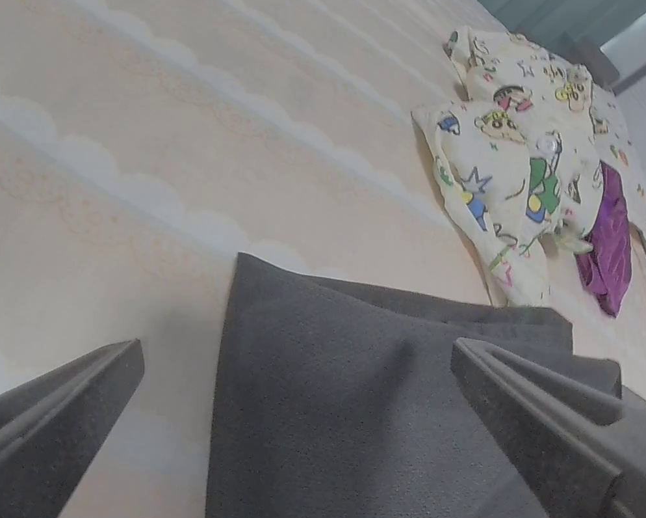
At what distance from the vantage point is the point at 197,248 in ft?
0.395

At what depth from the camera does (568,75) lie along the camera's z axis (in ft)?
1.055

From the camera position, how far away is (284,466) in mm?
103

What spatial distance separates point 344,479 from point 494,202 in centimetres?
19.3

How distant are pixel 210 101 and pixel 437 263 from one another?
0.157 metres

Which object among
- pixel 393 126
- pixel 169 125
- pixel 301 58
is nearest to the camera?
pixel 169 125

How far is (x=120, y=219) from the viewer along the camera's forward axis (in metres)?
0.105

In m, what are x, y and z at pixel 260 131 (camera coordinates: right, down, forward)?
(-0.030, -0.061, 0.154)

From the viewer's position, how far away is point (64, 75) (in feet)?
0.328

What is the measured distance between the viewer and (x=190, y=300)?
0.113 m

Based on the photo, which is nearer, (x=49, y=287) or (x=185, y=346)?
(x=49, y=287)

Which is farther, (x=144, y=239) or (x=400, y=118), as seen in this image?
(x=400, y=118)

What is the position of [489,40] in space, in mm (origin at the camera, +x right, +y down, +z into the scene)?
(224, -269, 353)

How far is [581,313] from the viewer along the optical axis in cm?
34.2

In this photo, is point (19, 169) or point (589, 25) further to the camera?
point (589, 25)

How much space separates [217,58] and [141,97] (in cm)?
5.3

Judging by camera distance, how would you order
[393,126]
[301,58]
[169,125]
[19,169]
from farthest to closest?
[393,126]
[301,58]
[169,125]
[19,169]

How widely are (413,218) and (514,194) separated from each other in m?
0.083

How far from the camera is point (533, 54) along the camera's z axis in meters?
0.341

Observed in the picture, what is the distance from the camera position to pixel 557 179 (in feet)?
0.741

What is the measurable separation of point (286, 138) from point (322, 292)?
81 millimetres

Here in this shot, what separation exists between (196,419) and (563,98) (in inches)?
17.07

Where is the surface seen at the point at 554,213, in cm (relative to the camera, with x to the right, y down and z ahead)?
(18.4, -2.8, 24.0)
